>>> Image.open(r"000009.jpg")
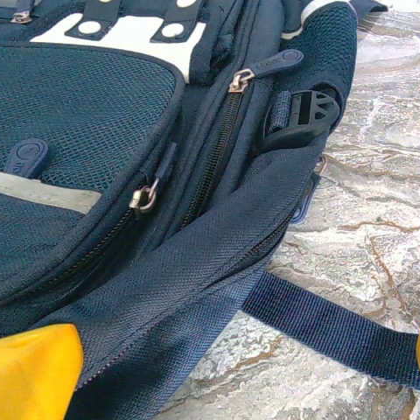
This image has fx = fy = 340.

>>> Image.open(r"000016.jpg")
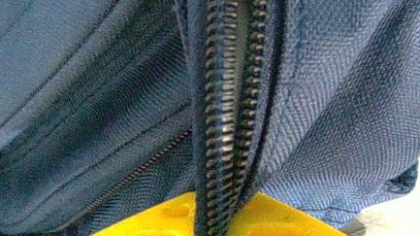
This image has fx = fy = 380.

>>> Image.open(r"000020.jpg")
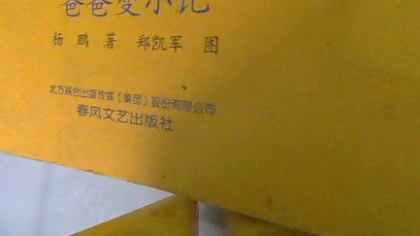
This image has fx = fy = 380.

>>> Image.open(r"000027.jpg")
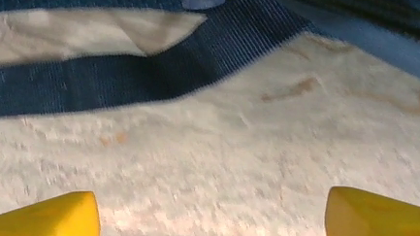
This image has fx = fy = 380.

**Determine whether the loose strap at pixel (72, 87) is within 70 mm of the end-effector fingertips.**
no

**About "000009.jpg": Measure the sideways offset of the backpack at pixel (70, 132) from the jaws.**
72 mm to the left

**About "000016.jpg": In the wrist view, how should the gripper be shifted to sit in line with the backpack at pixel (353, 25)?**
27 mm to the right; 48 mm up

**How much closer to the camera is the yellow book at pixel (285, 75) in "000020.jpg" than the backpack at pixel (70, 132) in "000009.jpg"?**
68 mm

